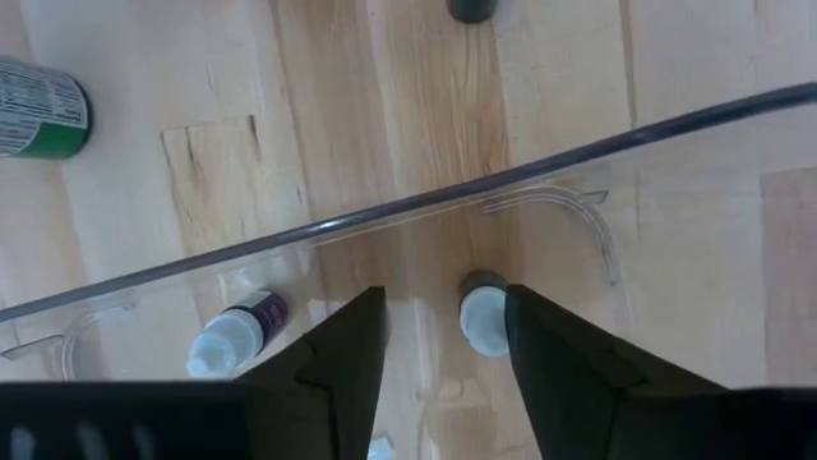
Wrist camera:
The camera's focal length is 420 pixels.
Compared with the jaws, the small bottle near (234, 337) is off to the left.
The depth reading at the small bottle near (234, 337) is 5 inches.
